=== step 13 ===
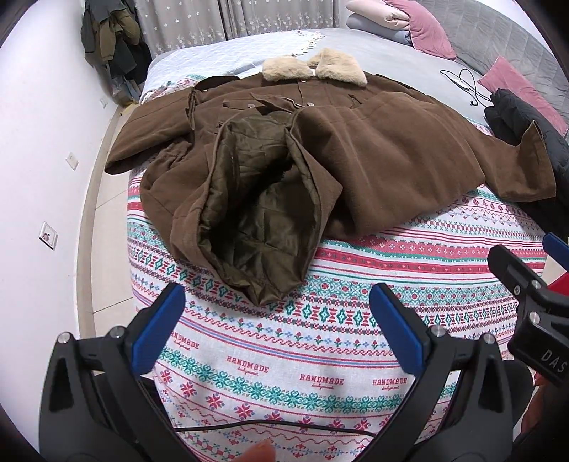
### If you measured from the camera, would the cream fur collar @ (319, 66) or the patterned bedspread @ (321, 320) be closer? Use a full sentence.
Of the cream fur collar @ (319, 66) and the patterned bedspread @ (321, 320), the shallower in depth is the patterned bedspread.

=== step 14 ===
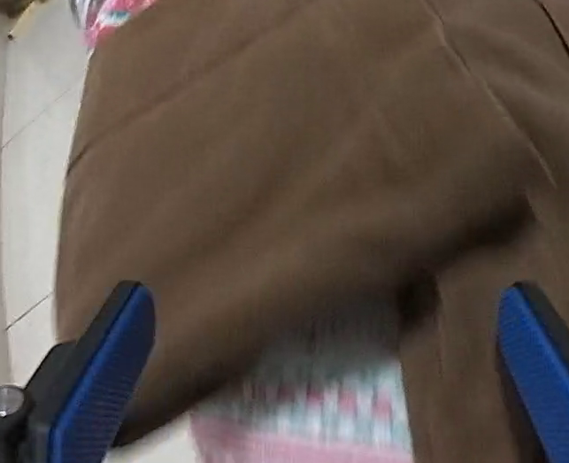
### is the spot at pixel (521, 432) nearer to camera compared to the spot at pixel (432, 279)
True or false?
true

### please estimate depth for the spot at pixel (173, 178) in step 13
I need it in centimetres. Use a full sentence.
The spot at pixel (173, 178) in step 13 sits 26.1 centimetres from the camera.

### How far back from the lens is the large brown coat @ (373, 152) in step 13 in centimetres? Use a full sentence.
In camera coordinates, the large brown coat @ (373, 152) in step 13 has a depth of 23.0 centimetres.

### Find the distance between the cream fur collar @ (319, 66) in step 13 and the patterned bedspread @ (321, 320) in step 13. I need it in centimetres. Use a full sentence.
The 3D distance between the cream fur collar @ (319, 66) in step 13 and the patterned bedspread @ (321, 320) in step 13 comes to 52.5 centimetres.

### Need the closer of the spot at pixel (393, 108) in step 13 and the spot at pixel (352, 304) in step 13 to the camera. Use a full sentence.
For the spot at pixel (393, 108) in step 13 versus the spot at pixel (352, 304) in step 13, closer to the camera is the spot at pixel (352, 304) in step 13.

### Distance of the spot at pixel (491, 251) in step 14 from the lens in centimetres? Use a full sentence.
The z-distance from the camera to the spot at pixel (491, 251) in step 14 is 14.2 centimetres.

